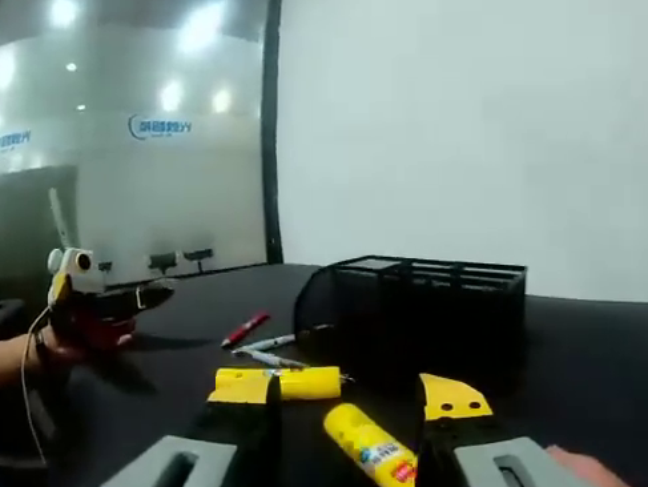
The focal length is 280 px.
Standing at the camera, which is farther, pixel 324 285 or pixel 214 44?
pixel 214 44

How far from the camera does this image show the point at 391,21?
1.876 feet

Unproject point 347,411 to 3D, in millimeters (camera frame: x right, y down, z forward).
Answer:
(14, 114, 167)

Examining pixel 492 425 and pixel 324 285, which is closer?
pixel 492 425

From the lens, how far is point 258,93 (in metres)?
1.01

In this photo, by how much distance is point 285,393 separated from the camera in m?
0.21

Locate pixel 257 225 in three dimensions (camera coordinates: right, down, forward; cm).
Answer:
(-25.5, -6.8, 105.5)

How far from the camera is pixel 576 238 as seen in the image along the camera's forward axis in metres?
0.34

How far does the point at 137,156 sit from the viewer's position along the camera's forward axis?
763 mm

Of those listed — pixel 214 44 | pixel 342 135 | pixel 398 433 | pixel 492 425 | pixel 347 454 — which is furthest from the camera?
pixel 214 44

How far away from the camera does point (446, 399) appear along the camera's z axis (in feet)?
0.26

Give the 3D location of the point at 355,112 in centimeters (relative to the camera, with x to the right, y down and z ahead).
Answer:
(8.2, -36.1, 71.3)

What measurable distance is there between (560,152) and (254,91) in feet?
3.47

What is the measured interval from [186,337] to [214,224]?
2.129 ft

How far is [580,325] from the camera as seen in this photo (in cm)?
25.2

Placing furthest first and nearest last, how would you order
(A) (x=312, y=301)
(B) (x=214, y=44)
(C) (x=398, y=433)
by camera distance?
(B) (x=214, y=44) > (A) (x=312, y=301) > (C) (x=398, y=433)

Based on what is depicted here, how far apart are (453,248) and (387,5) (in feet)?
2.27

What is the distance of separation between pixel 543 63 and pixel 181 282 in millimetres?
1062

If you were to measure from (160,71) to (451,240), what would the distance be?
1097 millimetres

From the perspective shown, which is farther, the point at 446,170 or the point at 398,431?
the point at 446,170

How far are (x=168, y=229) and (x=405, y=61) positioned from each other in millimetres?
872

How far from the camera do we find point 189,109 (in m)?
0.85

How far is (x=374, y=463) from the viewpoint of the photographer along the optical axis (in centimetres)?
12.0
